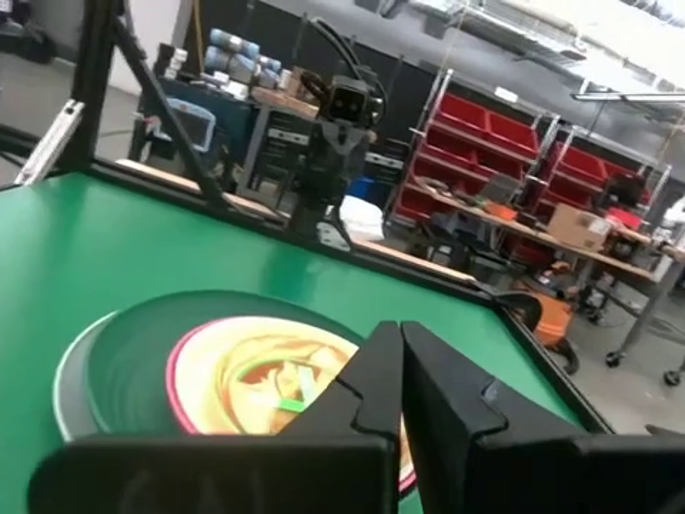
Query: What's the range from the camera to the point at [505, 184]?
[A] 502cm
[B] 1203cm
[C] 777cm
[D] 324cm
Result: D
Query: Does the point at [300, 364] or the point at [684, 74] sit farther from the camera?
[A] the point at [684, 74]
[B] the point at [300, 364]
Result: A
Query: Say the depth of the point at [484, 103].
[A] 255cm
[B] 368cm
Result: B
